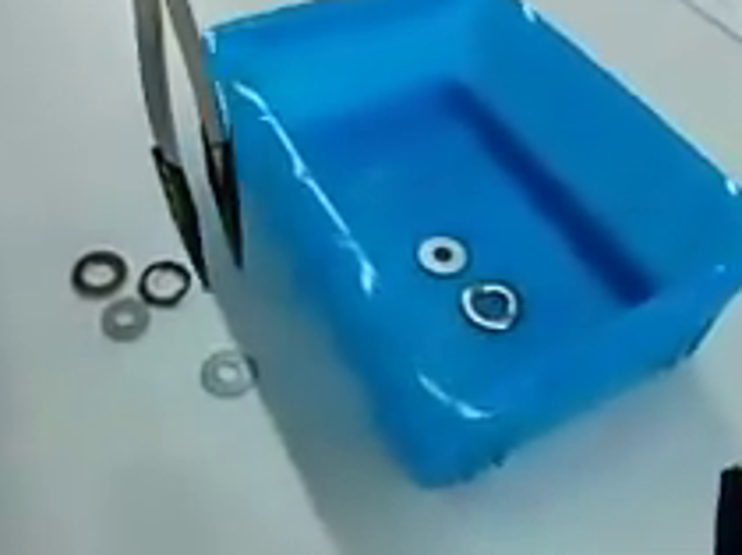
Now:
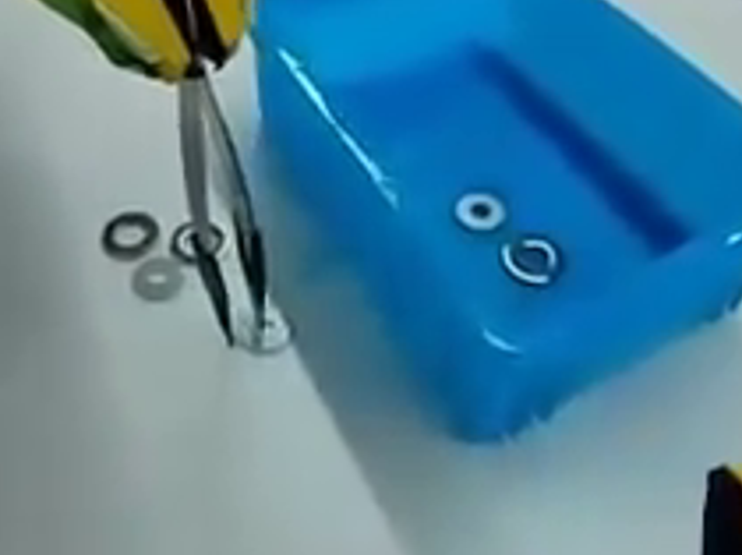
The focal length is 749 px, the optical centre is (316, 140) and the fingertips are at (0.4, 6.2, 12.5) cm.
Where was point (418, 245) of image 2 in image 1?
[379, 289]
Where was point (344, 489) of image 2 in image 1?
[304, 528]
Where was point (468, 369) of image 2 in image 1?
[421, 417]
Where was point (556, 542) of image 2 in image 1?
out of view
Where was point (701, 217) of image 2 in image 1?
[660, 264]
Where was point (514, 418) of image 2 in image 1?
[467, 464]
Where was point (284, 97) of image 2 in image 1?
[248, 134]
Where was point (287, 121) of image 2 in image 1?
[253, 160]
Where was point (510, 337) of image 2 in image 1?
[459, 399]
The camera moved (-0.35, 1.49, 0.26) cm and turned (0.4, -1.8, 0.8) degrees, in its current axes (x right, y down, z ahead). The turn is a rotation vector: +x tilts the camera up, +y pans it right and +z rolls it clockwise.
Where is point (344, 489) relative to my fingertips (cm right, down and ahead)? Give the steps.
Same point in image 1: (304, 528)
Lens distortion: too large to triangulate
Estimated depth ≈ 17.1 cm
Right of the camera ≈ 0.7 cm
Down from the camera ≈ 8.6 cm
From the fingertips = (right, down, depth) - fingertips = (0.7, 8.6, 17.1) - (0.4, 6.2, 12.5) = (0.3, 2.4, 4.6) cm
Is that point where the fingertips would close? no
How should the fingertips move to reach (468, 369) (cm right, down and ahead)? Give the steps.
Same point in image 1: (421, 417)
Lens distortion: too large to triangulate
Estimated depth ≈ 16.4 cm
Right of the camera ≈ 3.5 cm
Down from the camera ≈ 5.3 cm
From the fingertips = (right, down, depth) - fingertips = (3.5, 5.3, 16.4) - (0.4, 6.2, 12.5) = (3.1, -0.9, 3.9) cm
Is that point where the fingertips would close? no
